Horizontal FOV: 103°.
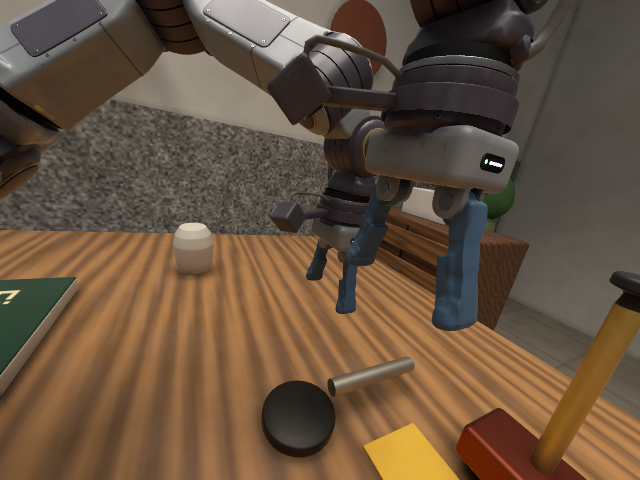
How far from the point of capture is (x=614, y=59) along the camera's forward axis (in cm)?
234.0

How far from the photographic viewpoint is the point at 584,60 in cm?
251.6

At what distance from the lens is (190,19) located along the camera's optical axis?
268mm

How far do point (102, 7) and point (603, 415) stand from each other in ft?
3.19

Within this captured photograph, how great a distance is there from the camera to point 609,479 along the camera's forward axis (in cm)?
37.8

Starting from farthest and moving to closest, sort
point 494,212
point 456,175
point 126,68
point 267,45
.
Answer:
point 494,212 → point 126,68 → point 267,45 → point 456,175

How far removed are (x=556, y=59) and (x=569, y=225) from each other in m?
1.76

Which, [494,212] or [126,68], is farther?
[494,212]

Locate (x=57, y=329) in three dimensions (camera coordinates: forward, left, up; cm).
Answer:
(47.7, 49.0, -16.7)

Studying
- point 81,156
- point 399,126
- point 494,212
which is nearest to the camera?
point 399,126

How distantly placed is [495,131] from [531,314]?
3.47m

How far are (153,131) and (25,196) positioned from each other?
660mm

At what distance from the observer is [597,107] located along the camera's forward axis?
243.3cm

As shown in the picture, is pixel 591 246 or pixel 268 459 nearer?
pixel 268 459

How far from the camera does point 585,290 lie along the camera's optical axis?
8.175 feet

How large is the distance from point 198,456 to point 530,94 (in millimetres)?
3804

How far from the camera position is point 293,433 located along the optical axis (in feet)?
1.12

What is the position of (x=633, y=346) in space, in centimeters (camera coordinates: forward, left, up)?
(222.4, -272.9, -92.7)

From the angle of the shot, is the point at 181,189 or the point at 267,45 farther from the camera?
the point at 181,189

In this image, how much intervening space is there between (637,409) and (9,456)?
9.299 feet

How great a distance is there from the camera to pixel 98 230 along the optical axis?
140.2cm

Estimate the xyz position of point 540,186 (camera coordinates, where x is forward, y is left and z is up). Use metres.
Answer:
(2.814, -2.429, 0.589)

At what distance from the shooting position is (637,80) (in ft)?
7.28
